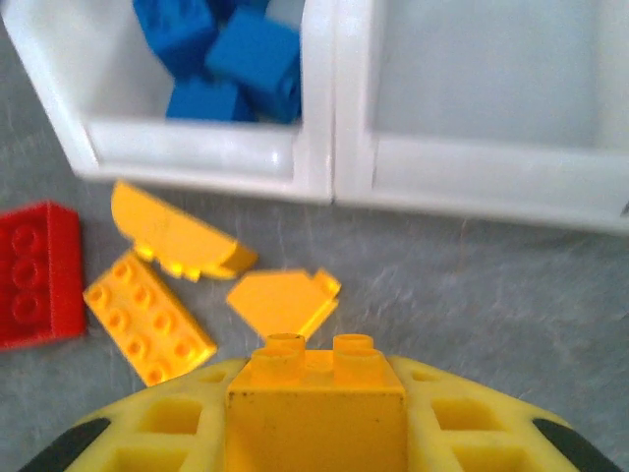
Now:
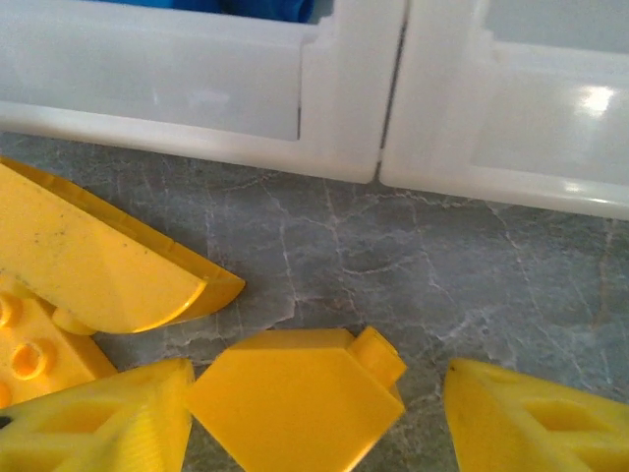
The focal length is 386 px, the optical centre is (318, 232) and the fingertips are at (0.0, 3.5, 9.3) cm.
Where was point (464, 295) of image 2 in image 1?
[382, 259]
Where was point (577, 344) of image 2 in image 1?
[447, 283]
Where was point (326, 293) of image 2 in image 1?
[303, 261]
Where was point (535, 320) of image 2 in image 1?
[423, 271]
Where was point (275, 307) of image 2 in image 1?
[275, 268]
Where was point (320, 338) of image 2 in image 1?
[292, 271]
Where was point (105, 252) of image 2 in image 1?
[188, 230]
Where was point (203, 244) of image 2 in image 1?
[235, 234]
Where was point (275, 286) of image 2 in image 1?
[275, 258]
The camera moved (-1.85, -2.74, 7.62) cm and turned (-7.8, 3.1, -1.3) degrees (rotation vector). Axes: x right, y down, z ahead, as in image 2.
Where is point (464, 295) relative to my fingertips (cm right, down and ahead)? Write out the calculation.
Match in image 1: (382, 259)
Lens distortion: small
With the camera's turn undone = (382, 259) rotated by (7.8, -3.1, 1.3) degrees = (361, 208)
Parallax in x = 361 - 464 = -103 px
Pixels from centre = 361 - 318 = 43 px
Depth = (focal length * move right - pixels from centre * move ahead) / parallax = (386 * (-1.85) - 43 * 7.62) / (-103) = (-714.1 - 327.66) / (-103) = -1041.76 / (-103) = 10.1 cm
Right of the camera = (x - centre x) * depth / focal length = (464 - 318) * 10.1 / 386 = 3.8 cm
Down from the camera = (y - centre y) * depth / focal length = (295 - 232) * 10.1 / 386 = 1.6 cm
From the fingertips = (right, down, depth) - fingertips = (3.8, 1.6, 10.1) - (0.0, 3.5, 9.3) = (3.8, -1.9, 0.8) cm
Between the fingers? no
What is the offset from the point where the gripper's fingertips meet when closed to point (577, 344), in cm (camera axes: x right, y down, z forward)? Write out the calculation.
Match in image 1: (447, 283)
Lens distortion: small
With the camera's turn undone = (447, 283) rotated by (7.8, -3.1, 1.3) degrees = (423, 232)
Parallax in x = 423 - 577 = -154 px
Pixels from centre = 423 - 318 = 105 px
Depth = (focal length * move right - pixels from centre * move ahead) / parallax = (386 * (-1.85) - 105 * 7.62) / (-154) = (-714.1 - 800.1) / (-154) = -1514.2 / (-154) = 9.8 cm
Right of the camera = (x - centre x) * depth / focal length = (577 - 318) * 9.8 / 386 = 6.6 cm
Down from the camera = (y - centre y) * depth / focal length = (344 - 232) * 9.8 / 386 = 2.8 cm
From the fingertips = (right, down, depth) - fingertips = (6.6, 2.8, 9.8) - (0.0, 3.5, 9.3) = (6.6, -0.7, 0.5) cm
Between the fingers? no
